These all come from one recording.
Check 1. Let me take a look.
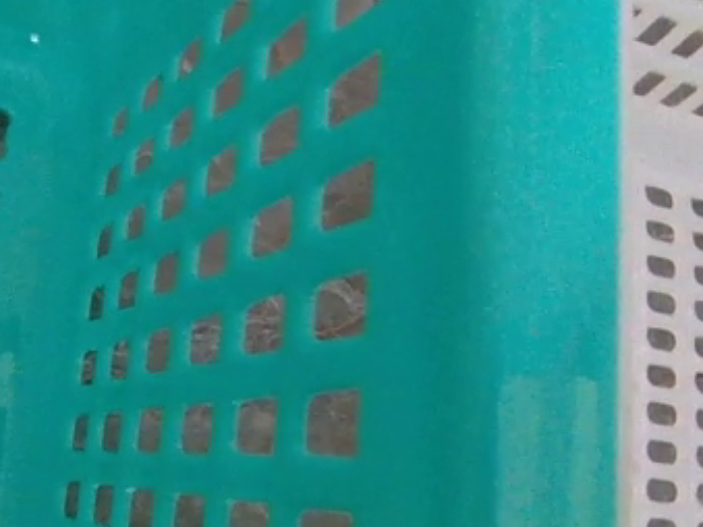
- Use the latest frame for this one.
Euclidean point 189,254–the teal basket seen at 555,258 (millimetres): 56
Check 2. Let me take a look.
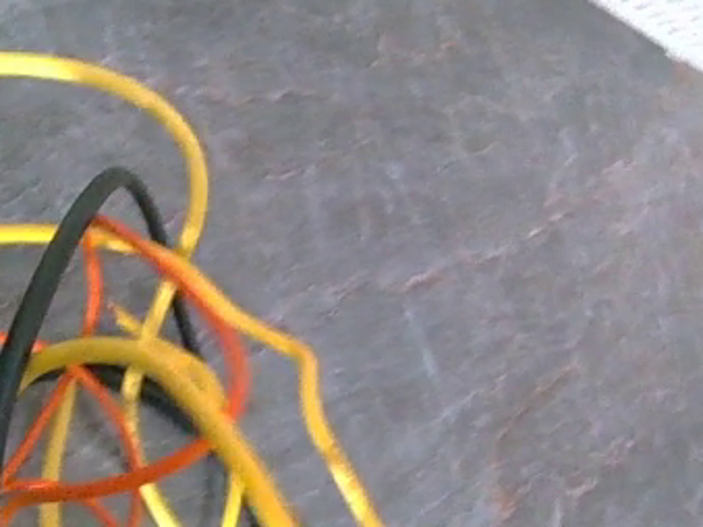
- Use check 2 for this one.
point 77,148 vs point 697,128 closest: point 77,148
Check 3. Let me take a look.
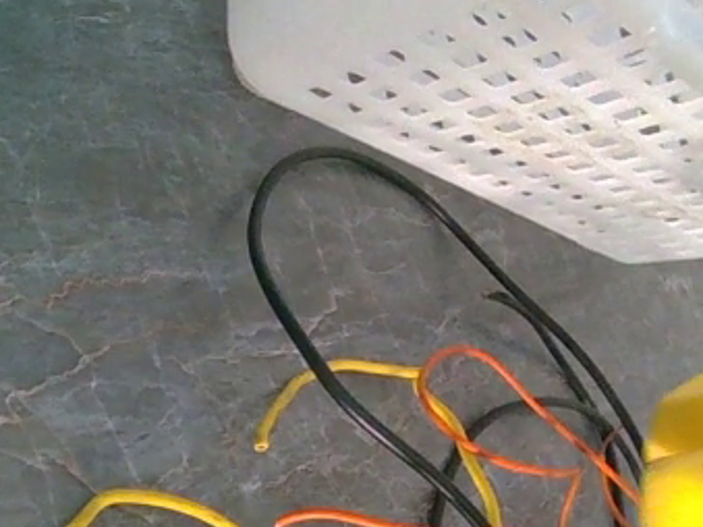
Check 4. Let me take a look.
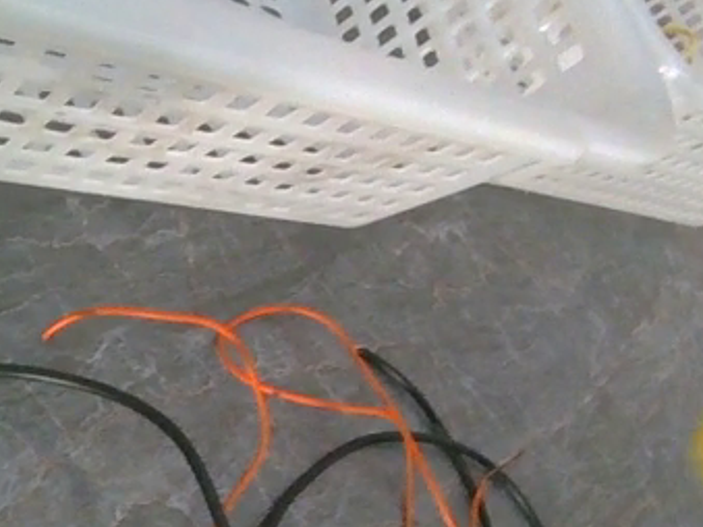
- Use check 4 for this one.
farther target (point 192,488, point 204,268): point 204,268
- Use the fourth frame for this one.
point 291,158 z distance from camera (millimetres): 216
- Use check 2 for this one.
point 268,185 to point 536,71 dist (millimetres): 148
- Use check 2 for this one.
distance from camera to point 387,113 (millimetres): 241
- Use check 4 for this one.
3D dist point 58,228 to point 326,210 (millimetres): 84
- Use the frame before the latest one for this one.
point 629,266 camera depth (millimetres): 345
